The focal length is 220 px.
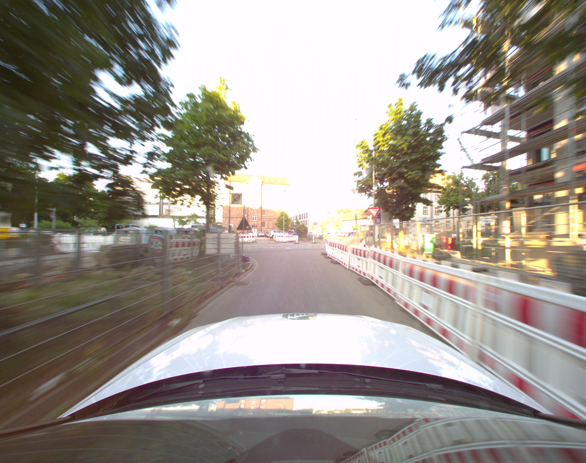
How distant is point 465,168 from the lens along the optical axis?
1239 centimetres

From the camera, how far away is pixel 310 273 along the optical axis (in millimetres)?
8544

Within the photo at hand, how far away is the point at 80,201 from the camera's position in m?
2.04

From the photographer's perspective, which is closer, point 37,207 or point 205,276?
point 37,207

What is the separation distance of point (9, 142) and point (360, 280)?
24.8 ft

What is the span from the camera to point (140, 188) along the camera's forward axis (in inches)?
191

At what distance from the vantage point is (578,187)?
8.05 metres

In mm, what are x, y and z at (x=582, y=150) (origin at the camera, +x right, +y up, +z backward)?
(9571, 2630, -7359)

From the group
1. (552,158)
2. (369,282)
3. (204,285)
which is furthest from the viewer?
(552,158)

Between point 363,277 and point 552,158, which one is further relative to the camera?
point 552,158

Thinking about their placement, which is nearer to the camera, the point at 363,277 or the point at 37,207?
the point at 37,207

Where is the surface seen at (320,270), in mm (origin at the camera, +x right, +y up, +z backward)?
(1001, -1670, -9305)

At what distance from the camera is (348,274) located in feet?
27.7

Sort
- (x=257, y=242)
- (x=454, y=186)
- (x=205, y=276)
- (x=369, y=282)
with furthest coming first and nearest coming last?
(x=454, y=186) > (x=257, y=242) > (x=205, y=276) > (x=369, y=282)

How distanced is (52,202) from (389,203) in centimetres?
1472

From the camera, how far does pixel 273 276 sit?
810 cm

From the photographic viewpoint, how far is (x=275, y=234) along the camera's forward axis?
129ft

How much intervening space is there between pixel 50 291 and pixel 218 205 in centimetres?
607

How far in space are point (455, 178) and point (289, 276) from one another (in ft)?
140

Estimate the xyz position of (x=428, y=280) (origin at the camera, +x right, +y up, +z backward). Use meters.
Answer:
(2.16, -0.81, -3.59)

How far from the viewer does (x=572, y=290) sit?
14.1 feet

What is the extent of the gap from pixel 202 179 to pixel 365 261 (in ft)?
25.4

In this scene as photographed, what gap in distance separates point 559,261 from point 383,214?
1098 centimetres
